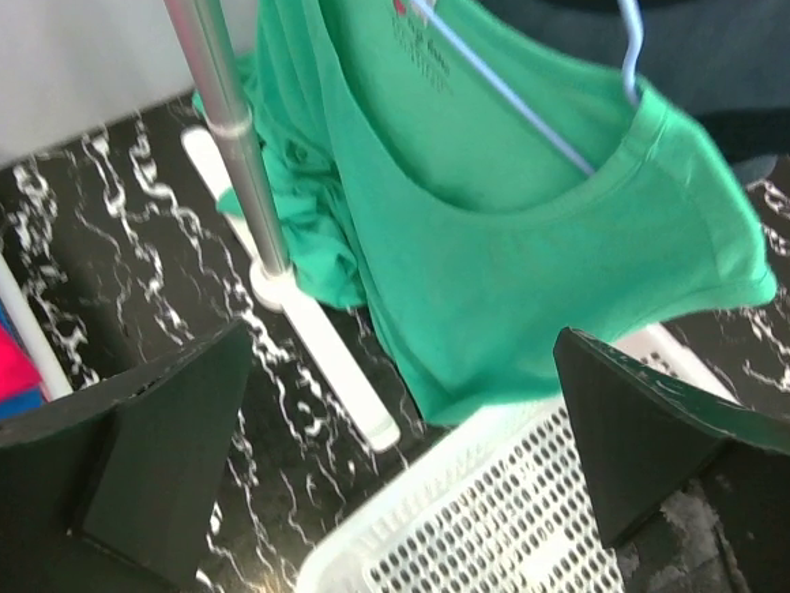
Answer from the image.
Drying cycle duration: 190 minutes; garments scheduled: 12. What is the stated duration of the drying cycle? 190 minutes
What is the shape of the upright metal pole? Long and cylindrical
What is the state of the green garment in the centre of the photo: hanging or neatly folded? Hanging
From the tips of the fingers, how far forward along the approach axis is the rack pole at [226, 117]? 157 millimetres
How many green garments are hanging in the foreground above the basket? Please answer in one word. One
